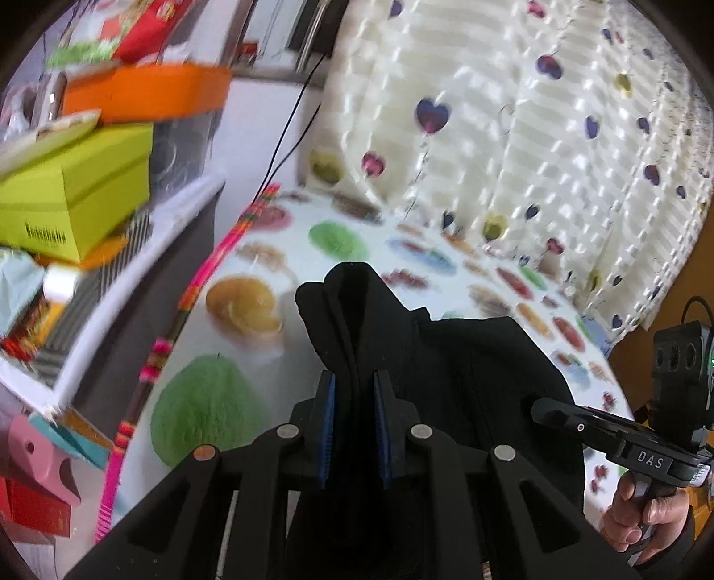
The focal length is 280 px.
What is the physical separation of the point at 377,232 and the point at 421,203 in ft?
0.46

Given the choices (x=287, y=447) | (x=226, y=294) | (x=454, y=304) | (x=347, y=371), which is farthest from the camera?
(x=454, y=304)

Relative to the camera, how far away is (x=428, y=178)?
44.4cm

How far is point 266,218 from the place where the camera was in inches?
13.71

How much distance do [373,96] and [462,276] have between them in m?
0.33

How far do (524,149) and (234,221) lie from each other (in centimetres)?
62.0

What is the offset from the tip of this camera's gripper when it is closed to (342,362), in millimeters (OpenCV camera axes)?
(-4, -10, -7)

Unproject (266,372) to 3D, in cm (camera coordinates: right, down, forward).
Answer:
(-6.3, 4.8, 19.1)

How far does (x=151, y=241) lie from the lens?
260 mm

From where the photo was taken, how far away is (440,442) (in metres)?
0.07

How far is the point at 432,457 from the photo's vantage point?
6.3 cm

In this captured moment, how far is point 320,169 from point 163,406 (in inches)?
15.71

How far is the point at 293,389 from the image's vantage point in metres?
0.19

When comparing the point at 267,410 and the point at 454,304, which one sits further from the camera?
the point at 454,304

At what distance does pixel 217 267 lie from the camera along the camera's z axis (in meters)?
0.25

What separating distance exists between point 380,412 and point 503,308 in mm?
373

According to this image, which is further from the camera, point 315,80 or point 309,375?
point 315,80

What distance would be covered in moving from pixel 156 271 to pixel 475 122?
54.0cm

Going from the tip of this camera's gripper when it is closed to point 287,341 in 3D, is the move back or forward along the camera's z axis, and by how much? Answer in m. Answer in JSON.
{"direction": "forward", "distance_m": 0.087}

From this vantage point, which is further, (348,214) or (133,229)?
(348,214)

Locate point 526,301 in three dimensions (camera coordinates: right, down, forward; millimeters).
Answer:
(324, -10, 439)

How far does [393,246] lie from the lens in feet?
1.32

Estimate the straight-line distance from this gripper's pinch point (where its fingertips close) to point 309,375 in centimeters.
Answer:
8.0

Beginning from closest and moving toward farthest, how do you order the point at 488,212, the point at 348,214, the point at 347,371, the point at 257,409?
the point at 347,371 < the point at 257,409 < the point at 348,214 < the point at 488,212

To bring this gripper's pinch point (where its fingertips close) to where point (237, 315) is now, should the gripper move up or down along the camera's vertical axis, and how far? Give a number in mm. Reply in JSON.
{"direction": "up", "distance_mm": 28}

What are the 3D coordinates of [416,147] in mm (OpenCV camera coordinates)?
(107, -269, 399)

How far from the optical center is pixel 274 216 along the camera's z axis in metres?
0.36
